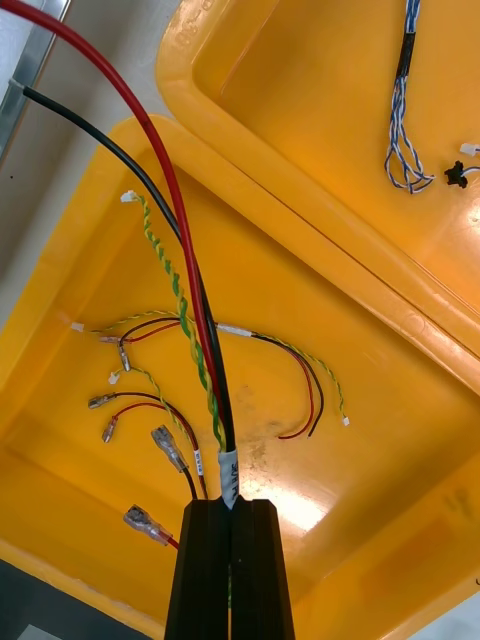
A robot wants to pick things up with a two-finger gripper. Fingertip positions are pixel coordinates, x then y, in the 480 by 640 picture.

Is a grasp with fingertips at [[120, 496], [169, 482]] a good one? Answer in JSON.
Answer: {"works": false, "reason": "misses"}

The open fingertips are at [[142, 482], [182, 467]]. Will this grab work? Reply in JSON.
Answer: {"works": false, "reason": "finger_hits_object"}

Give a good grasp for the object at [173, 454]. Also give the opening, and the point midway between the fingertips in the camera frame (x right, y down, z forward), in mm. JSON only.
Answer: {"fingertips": [[169, 481], [210, 464]], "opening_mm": 38, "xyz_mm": [-34, 122, 313]}

